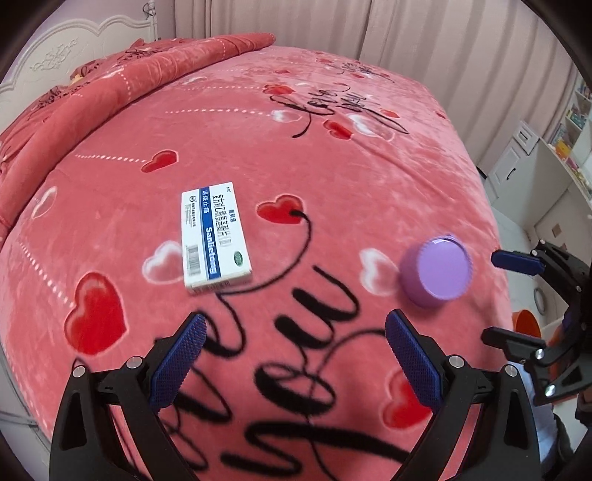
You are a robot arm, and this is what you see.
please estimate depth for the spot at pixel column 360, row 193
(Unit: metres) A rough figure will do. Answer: about 0.26 m
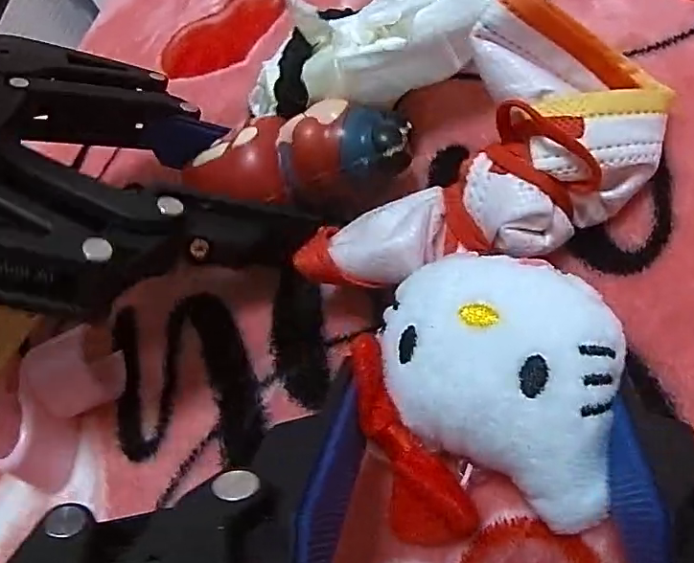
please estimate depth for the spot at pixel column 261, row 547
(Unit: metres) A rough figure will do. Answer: about 0.07 m
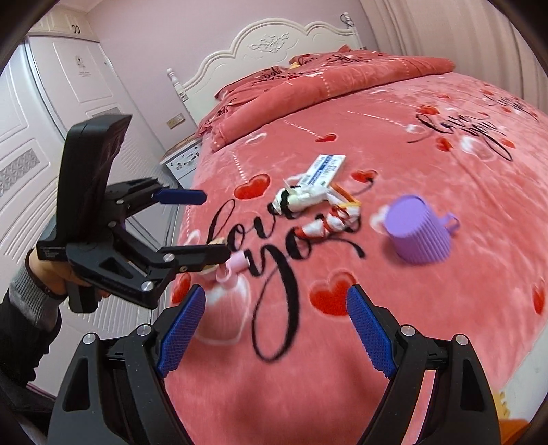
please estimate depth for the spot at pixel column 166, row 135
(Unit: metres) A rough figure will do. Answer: about 1.69 m
